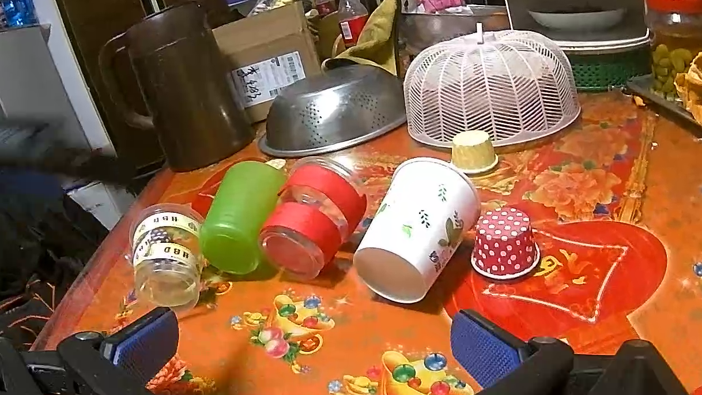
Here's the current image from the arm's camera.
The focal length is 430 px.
If the only one of the white paper cup and the metal colander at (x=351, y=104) left unmoved is the one nearest the lens, is the white paper cup left unmoved? -> yes
If a horizontal line swept up the image from its bottom edge, which would it touch first, the metal colander or the white paper cup? -> the white paper cup
